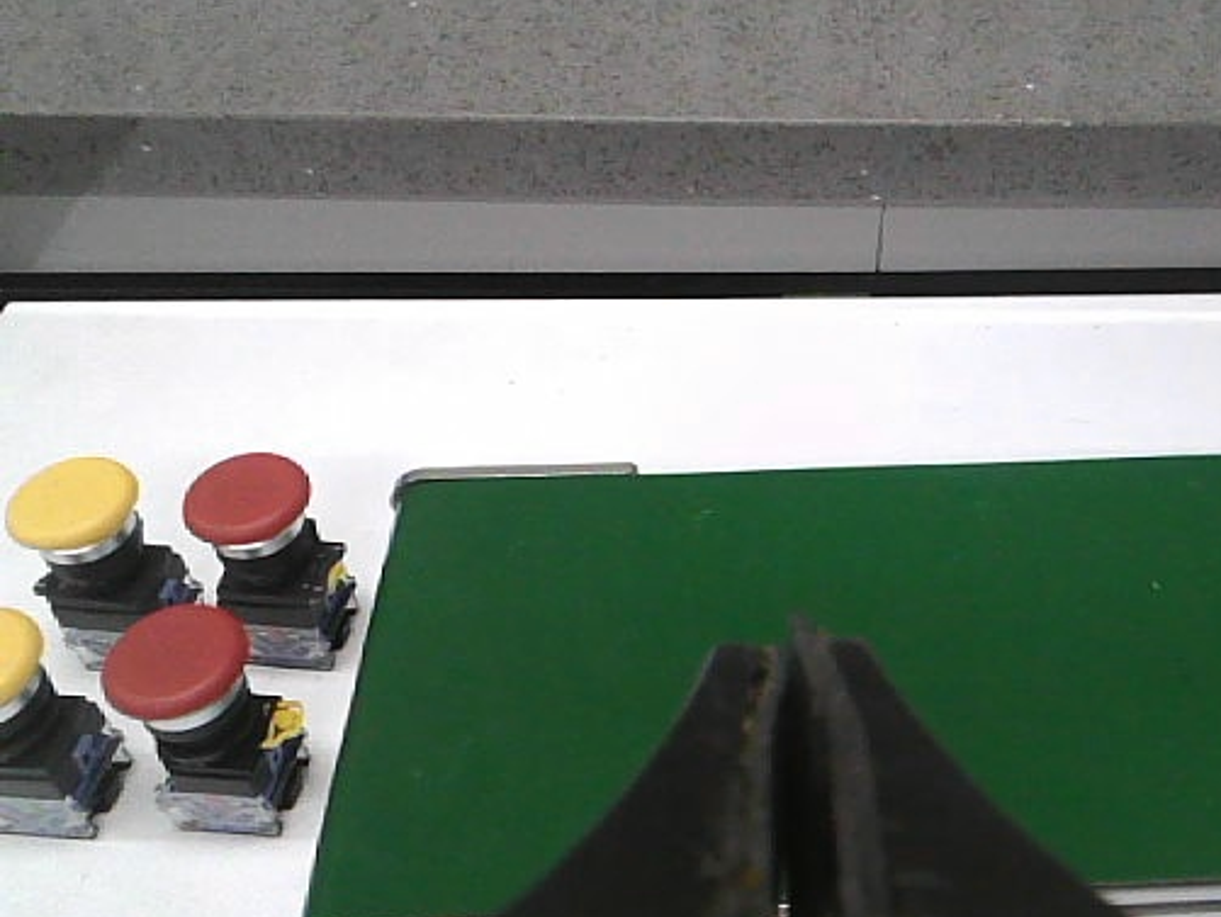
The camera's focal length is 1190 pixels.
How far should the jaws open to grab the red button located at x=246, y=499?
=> About 3.7 centimeters.
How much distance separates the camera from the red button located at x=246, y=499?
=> About 37.7 centimeters.
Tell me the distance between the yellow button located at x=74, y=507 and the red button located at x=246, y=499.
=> About 5.1 centimeters.
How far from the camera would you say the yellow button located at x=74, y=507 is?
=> About 37.2 centimeters.
